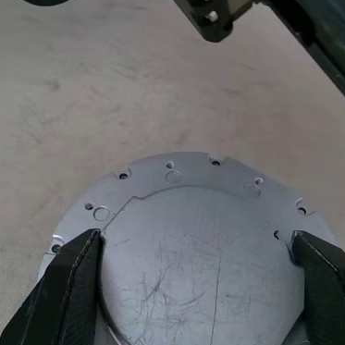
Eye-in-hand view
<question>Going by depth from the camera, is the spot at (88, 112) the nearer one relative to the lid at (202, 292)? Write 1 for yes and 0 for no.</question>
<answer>0</answer>
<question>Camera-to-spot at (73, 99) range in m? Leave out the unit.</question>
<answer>0.177</answer>
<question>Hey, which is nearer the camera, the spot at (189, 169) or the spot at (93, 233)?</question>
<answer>spot at (93, 233)</answer>
